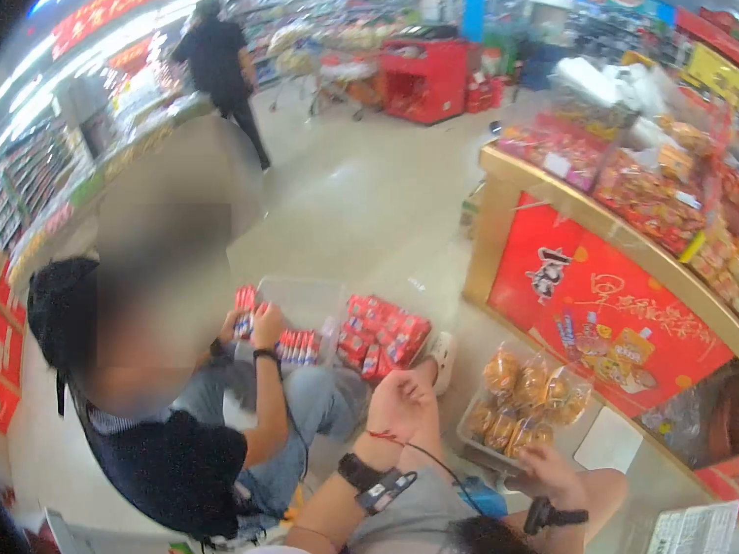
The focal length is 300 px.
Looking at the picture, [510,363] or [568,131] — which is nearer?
[510,363]

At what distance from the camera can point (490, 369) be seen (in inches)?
26.82

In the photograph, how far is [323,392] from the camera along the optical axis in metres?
0.628

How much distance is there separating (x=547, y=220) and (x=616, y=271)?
25.0 centimetres

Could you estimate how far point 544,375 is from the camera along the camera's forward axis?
644 millimetres

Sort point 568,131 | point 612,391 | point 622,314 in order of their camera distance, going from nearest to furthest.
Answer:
point 622,314 → point 568,131 → point 612,391

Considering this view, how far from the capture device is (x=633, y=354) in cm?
68.1

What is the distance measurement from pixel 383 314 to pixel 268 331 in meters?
0.515

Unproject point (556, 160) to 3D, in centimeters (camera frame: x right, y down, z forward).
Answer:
(48.2, -31.5, 64.6)

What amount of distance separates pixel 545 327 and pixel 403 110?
2.436m

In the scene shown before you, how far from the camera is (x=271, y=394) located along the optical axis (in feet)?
1.929

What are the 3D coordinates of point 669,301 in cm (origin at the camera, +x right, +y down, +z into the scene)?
(78.5, 6.0, 50.1)

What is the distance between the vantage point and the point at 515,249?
0.922 m

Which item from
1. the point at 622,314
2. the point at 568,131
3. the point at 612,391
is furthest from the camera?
the point at 612,391

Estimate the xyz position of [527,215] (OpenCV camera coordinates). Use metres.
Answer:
(0.468, -0.188, 0.805)

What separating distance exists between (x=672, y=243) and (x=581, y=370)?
66.5 centimetres

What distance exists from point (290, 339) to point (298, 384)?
0.336 m

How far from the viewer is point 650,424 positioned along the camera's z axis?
714 millimetres

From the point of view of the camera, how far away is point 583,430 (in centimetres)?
85.3

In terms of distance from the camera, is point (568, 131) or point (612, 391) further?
point (612, 391)

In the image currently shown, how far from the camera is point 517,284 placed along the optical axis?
3.284 feet

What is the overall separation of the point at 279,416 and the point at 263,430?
0.161 feet
